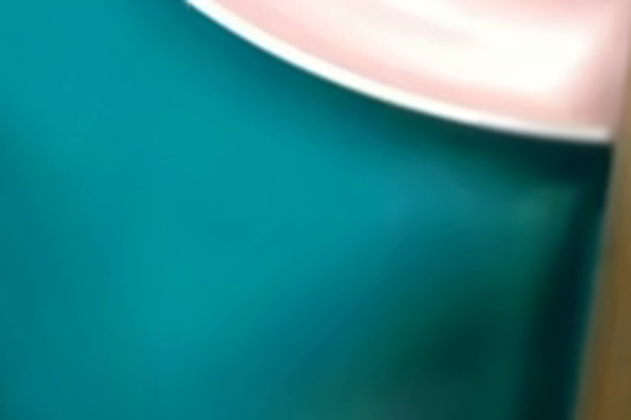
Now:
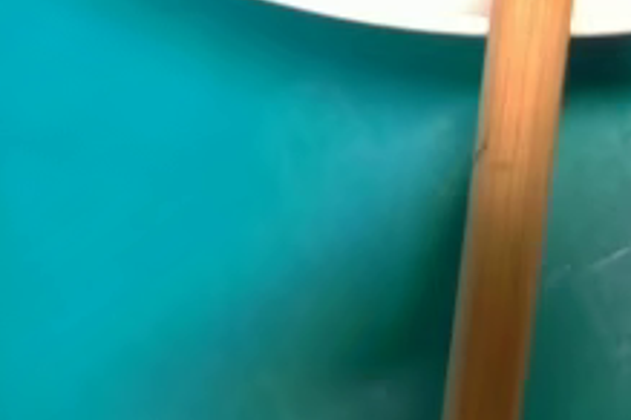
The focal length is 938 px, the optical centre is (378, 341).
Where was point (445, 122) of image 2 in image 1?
[546, 206]
